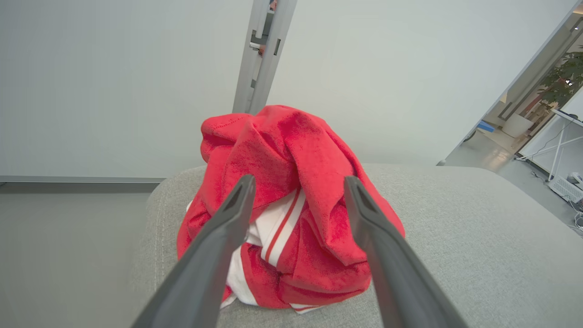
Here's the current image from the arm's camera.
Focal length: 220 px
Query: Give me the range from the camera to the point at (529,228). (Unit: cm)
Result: 48.0
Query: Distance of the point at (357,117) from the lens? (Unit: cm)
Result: 72.3
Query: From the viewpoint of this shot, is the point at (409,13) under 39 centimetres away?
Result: nope
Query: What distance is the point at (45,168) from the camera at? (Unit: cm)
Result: 50.4
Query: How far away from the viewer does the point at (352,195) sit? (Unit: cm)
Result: 9.4
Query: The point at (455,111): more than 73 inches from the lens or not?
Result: nope
